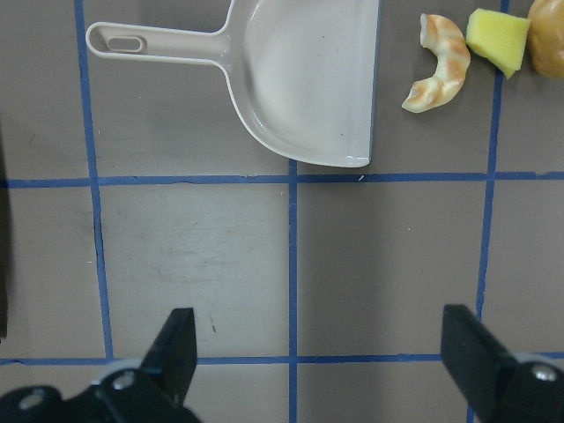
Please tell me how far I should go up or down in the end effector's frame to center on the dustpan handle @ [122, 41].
The gripper should go 15.1 cm up.
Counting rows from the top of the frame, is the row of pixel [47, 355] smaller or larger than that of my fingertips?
The row number is larger for pixel [47, 355].
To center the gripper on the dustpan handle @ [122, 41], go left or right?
From what I can see, left.
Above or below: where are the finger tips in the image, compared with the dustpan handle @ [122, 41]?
The finger tips appear below the dustpan handle @ [122, 41] in the image.
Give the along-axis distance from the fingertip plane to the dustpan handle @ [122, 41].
Looks like 28.2 cm.
